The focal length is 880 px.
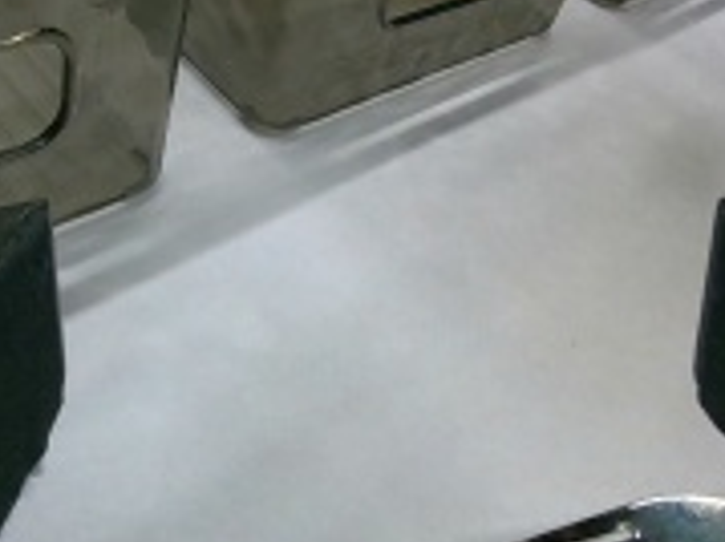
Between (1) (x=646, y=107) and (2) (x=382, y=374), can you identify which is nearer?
(2) (x=382, y=374)

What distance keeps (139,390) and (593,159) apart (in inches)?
6.80

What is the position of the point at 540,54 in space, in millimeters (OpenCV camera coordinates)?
(67, -82, 331)

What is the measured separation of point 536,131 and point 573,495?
13.3cm

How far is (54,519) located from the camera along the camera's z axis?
6.64 inches

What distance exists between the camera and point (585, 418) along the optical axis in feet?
0.72

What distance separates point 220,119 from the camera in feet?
0.84

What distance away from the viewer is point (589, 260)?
0.851 feet

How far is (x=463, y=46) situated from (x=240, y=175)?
10.1cm

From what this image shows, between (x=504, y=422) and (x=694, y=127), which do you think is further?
(x=694, y=127)

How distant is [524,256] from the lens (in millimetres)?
253

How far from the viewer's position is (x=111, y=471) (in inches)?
7.01

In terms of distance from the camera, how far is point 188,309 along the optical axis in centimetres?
20.9

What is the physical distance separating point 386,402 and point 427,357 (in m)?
0.02

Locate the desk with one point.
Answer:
(366, 309)

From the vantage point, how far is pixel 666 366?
0.24m

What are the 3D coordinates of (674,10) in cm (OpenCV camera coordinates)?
(13.7, -11.5, 38.5)
